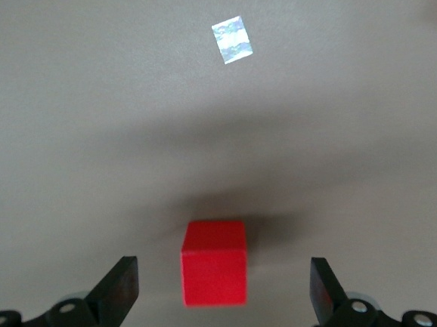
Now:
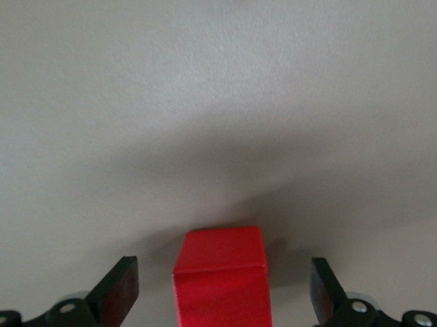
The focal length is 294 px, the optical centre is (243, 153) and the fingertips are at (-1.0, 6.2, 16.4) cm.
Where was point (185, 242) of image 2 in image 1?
[189, 229]
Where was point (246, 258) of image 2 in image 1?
[234, 244]
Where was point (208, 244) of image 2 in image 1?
[206, 231]
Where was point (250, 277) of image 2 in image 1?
[236, 257]
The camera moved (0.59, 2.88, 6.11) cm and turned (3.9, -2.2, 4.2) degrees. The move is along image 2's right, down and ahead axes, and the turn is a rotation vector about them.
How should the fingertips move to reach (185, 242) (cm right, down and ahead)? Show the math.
Same point in image 1: (189, 229)
Lens distortion: small
Corrected for the turn = (189, 229) rotated by (-3.9, 2.2, -4.2) degrees = (206, 254)
Shift in x = 206 − 185 = 21 px
Pixels from centre = 206 − 243 = -37 px
Depth = (focal length × move right − pixels from centre × move ahead) ÷ shift = (294 × 0.59 − (-37) × 6.11) ÷ 21 = (173.46 − (-226.07)) ÷ 21 = 399.53 ÷ 21 = 19.0 cm
Right of the camera = (x − centre x) × depth ÷ focal length = (185 − 243) × 19.0 ÷ 294 = -3.7 cm
Down from the camera = (y − centre y) × depth ÷ focal length = (242 − 153) × 19.0 ÷ 294 = 5.8 cm
Offset = (right, down, depth) − fingertips = (-3.7, 5.8, 19.0) − (-1.0, 6.2, 16.4) = (-2.7, -0.4, 2.6) cm
Would closing now pinch that exact spot? no
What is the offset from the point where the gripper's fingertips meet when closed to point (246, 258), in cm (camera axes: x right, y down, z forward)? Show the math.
Same point in image 1: (234, 244)
Lens distortion: small
Corrected for the turn = (234, 244) rotated by (-3.9, 2.2, -4.2) degrees = (253, 266)
Shift in y = 266 − 258 = 8 px, too small to triangulate
Depth ≈ 15.5 cm
Right of the camera = (x − centre x) × depth ÷ focal length = (246 − 243) × 15.5 ÷ 294 = 0.2 cm
Down from the camera = (y − centre y) × depth ÷ focal length = (258 − 153) × 15.5 ÷ 294 = 5.5 cm
Offset = (right, down, depth) − fingertips = (0.2, 5.5, 15.5) − (-1.0, 6.2, 16.4) = (1.2, -0.7, -0.9) cm
Would closing now pinch that exact spot? yes
